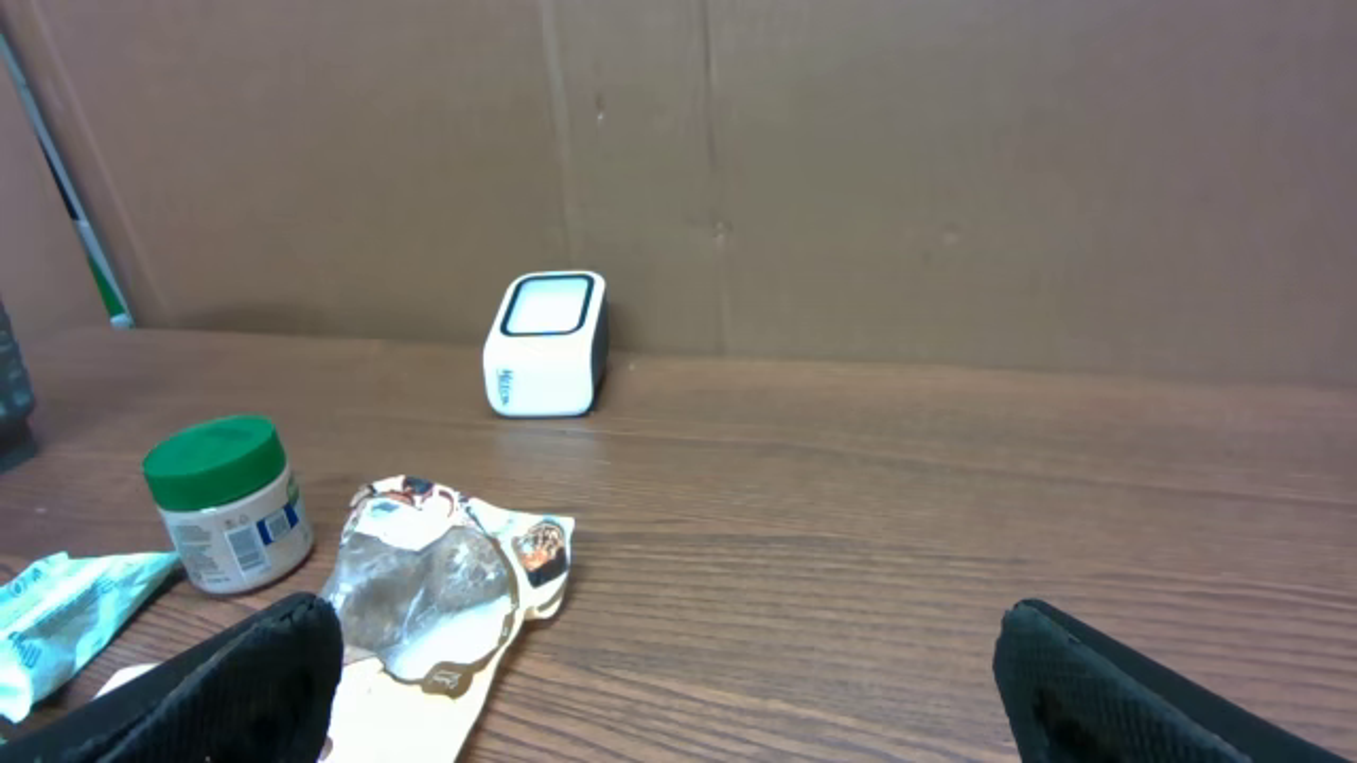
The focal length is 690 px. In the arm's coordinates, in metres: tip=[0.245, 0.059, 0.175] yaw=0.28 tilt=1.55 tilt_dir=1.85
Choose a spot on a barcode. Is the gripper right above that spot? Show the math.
Barcode: at (247, 549)
Spot straight below the gripper: below the picture
Error right in the picture ≈ -0.250 m
Error up in the picture ≈ 0.228 m
Picture right, in the arm's axes = (cos(yaw), sin(yaw)) = (cos(0.28), sin(0.28)) = (0.961, 0.276)
Picture up, in the arm's axes = (-sin(yaw), cos(yaw)) = (-0.276, 0.961)
Move = error right × picture right + error up × picture up = -0.250 × (0.961, 0.276) + 0.228 × (-0.276, 0.961) = (-0.303, 0.150) m
New position = tip + move = (0.245, 0.059) + (-0.303, 0.150) = (-0.058, 0.209) m
Length of the move = √((-0.303)² + 0.150²) = 0.338 m
Lined up (within 0.02 m)? 0.338 ≥ 0.02, so no
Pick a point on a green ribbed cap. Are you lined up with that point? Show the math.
Green ribbed cap: at (219, 458)
Spot straight below the gripper: below the picture
Error right in the picture ≈ -0.254 m
Error up in the picture ≈ 0.241 m
Picture right, in the arm's axes = (cos(yaw), sin(yaw)) = (cos(0.28), sin(0.28)) = (0.961, 0.276)
Picture up, in the arm's axes = (-sin(yaw), cos(yaw)) = (-0.276, 0.961)
Move = error right × picture right + error up × picture up = -0.254 × (0.961, 0.276) + 0.241 × (-0.276, 0.961) = (-0.311, 0.161) m
New position = tip + move = (0.245, 0.059) + (-0.311, 0.161) = (-0.066, 0.220) m
Length of the move = √((-0.311)² + 0.161²) = 0.350 m
Lined up (within 0.02 m)? 0.350 ≥ 0.02, so no
